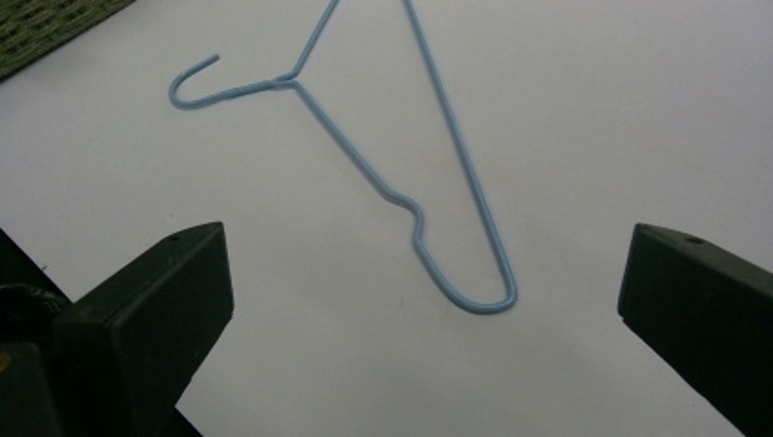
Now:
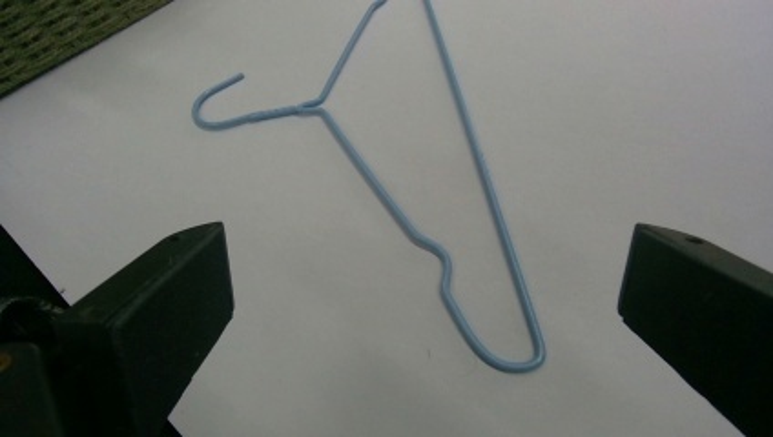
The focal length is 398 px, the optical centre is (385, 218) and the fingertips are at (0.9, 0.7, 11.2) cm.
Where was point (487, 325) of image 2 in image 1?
[460, 270]
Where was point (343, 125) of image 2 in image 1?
[317, 96]
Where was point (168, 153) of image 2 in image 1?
[146, 134]
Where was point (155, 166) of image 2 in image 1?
[134, 146]
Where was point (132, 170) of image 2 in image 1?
[110, 151]
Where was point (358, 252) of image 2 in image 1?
[332, 212]
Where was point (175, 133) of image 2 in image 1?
[153, 115]
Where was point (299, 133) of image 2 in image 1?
[274, 106]
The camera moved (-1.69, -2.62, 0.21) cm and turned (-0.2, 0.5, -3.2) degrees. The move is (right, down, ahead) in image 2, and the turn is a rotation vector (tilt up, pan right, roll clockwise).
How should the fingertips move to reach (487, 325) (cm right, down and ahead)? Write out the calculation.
Same point in image 1: (460, 270)
Lens distortion: small
Without the rotation = (460, 270) rotated by (0.2, -0.5, 3.2) degrees = (453, 273)
Disparity in y = 273 - 325 = -52 px
Pixels from centre = 273 - 218 = 55 px
Depth = (focal length * move down - pixels from centre * move ahead) / disparity = (398 * (-2.62) - 55 * 0.21) / (-52) = (-1042.76 - 11.55) / (-52) = -1054.31 / (-52) = 20.3 cm
Right of the camera = (x - centre x) * depth / focal length = (487 - 385) * 20.3 / 398 = 5.2 cm
Down from the camera = (y - centre y) * depth / focal length = (325 - 218) * 20.3 / 398 = 5.5 cm
From the fingertips = (right, down, depth) - fingertips = (5.2, 5.5, 20.3) - (0.9, 0.7, 11.2) = (4.3, 4.8, 9.1) cm
Between the fingers? no
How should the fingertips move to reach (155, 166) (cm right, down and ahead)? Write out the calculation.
Same point in image 1: (134, 146)
Lens distortion: small
Without the rotation = (134, 146) rotated by (0.2, -0.5, 3.2) degrees = (133, 130)
Disparity in y = 130 - 166 = -36 px
Pixels from centre = 130 - 218 = -88 px
Depth = (focal length * move down - pixels from centre * move ahead) / disparity = (398 * (-2.62) - (-88) * 0.21) / (-36) = (-1042.76 - (-18.48)) / (-36) = -1024.28 / (-36) = 28.5 cm
Right of the camera = (x - centre x) * depth / focal length = (155 - 385) * 28.5 / 398 = -16.5 cm
Down from the camera = (y - centre y) * depth / focal length = (166 - 218) * 28.5 / 398 = -3.7 cm
From the fingertips = (right, down, depth) - fingertips = (-16.5, -3.7, 28.5) - (0.9, 0.7, 11.2) = (-17.4, -4.4, 17.3) cm
Between the fingers? no
